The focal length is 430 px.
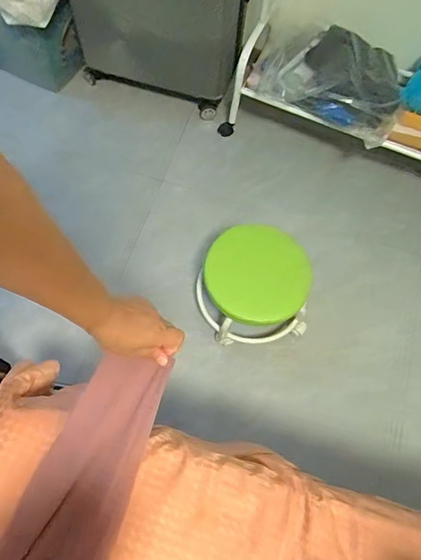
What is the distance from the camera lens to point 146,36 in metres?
1.290

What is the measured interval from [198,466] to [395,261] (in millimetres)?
974

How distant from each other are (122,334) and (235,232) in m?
0.597

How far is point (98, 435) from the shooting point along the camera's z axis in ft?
1.710

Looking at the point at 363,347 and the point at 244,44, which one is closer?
the point at 363,347

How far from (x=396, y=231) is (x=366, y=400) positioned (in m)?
0.531

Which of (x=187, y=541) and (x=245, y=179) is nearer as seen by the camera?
(x=187, y=541)

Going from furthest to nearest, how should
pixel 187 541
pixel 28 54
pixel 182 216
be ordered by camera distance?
pixel 28 54, pixel 182 216, pixel 187 541

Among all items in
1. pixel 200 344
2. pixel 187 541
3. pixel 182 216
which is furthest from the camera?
pixel 182 216

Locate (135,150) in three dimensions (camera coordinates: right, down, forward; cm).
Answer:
(-27.0, -46.6, 155.7)

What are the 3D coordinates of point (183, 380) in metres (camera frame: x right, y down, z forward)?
(-0.069, 0.261, 1.120)

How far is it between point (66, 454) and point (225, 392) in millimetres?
643

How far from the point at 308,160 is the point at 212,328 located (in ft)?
2.139

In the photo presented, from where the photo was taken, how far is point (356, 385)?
1138 mm

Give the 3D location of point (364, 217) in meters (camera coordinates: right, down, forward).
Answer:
(0.467, -0.188, 1.307)

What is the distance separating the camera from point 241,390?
3.631ft

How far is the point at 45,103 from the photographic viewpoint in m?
1.520

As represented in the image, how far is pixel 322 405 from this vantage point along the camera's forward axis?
109.1 cm

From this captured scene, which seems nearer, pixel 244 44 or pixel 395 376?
pixel 395 376

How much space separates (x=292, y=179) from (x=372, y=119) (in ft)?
0.954

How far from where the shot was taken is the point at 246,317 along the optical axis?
3.179 feet

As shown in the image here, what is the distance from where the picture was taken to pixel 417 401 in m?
1.204

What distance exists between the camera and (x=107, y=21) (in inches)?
50.92
